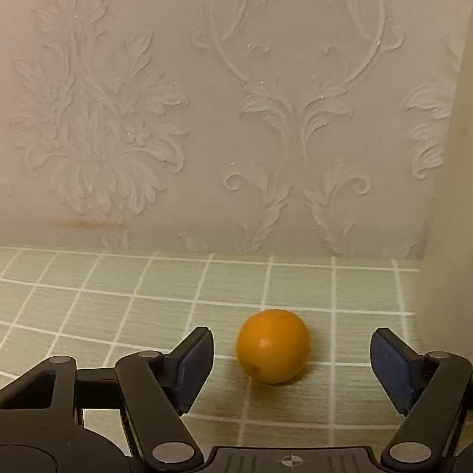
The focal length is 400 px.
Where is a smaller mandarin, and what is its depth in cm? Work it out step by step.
Position in the image: (274, 345)
Endpoints: (234, 347), (311, 347)
Apparent size = 311 - 234 = 77 px
Physical size ≈ 3.3 cm
Depth = focal length × physical size / apparent size = 400 × 3.3 / 77 = 17.1 cm
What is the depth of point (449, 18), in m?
0.177
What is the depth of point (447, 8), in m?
0.174
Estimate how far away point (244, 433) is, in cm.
14.7
